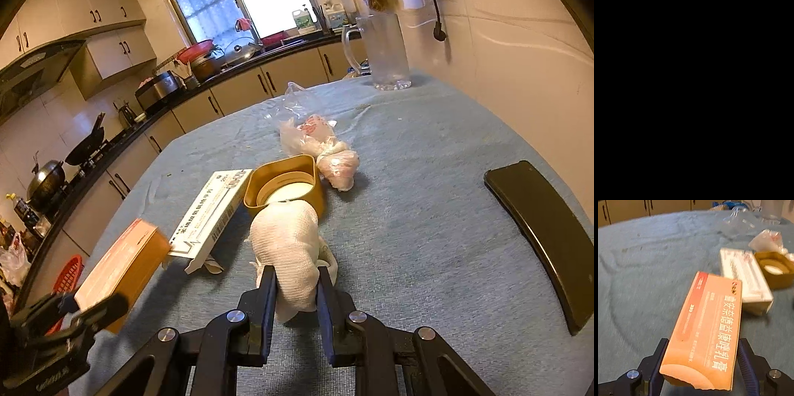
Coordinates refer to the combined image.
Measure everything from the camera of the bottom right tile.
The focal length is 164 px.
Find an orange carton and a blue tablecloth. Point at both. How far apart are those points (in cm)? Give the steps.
Orange carton: pixel (711, 325), depth ≈ 11.4 cm
Blue tablecloth: pixel (620, 293), depth ≈ 21.6 cm
Gap in the image plane ≈ 12.9 cm
Depth gap = 21.6 - 11.4 = 10.2 cm
Distance = √(gap in the image plane² + depth gap²) = √(12.9² + 10.2²) = 16.4 cm
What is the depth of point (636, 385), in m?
0.068
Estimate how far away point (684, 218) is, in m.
0.445
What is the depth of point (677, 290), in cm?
22.2
